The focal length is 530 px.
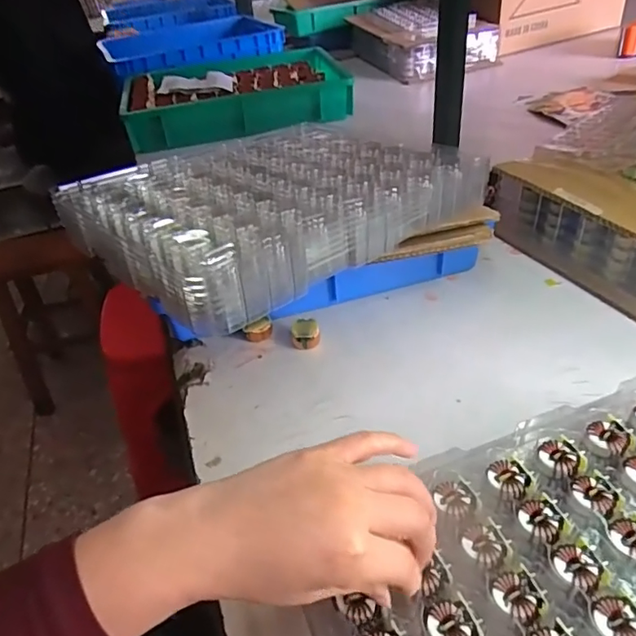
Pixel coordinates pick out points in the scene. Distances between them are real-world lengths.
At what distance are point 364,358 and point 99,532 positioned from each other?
0.318 metres

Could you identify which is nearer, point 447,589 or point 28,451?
point 447,589

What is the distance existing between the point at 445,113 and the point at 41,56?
1115 mm

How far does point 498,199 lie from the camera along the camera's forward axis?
2.079 feet

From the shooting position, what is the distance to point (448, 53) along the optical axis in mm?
598

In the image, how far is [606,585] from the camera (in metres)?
0.292

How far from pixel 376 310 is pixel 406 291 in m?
0.045

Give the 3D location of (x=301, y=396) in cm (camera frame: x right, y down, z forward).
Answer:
(-1.5, 7.2, 48.5)

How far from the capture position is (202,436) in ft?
1.497

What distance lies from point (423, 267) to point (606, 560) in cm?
34.6

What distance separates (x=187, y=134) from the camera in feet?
3.243

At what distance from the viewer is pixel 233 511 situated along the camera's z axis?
9.50 inches

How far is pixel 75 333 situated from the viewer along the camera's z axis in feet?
5.733

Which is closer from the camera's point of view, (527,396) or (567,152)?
(527,396)

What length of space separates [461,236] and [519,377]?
0.144 meters

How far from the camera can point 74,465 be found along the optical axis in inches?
56.98

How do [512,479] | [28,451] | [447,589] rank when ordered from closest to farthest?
[447,589]
[512,479]
[28,451]

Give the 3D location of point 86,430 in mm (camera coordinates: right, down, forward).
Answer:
(-656, 319, 1503)

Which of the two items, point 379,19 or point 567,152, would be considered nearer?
point 567,152

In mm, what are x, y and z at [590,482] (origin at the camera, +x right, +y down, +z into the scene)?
(174, 105, 339)

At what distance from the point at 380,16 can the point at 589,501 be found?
131.4cm

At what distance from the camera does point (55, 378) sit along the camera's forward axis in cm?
162.1

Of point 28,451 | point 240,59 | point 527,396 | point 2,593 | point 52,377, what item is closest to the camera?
point 2,593
